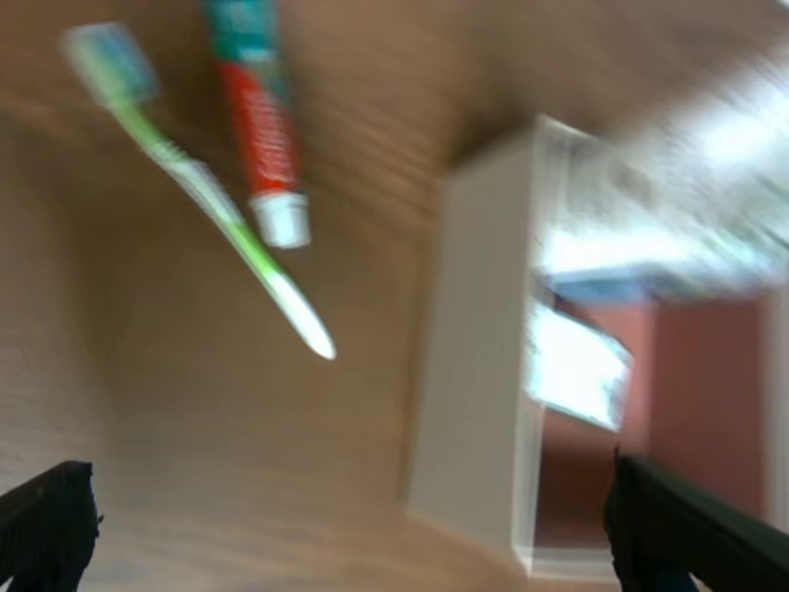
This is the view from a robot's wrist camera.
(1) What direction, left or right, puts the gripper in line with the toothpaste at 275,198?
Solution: That's left.
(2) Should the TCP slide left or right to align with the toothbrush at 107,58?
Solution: Left!
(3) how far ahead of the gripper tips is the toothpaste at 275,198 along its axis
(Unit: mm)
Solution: Something like 185 mm.
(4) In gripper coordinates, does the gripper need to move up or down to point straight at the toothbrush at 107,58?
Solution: The gripper should go up.
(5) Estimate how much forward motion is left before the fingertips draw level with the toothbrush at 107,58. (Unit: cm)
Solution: 20.6 cm forward.
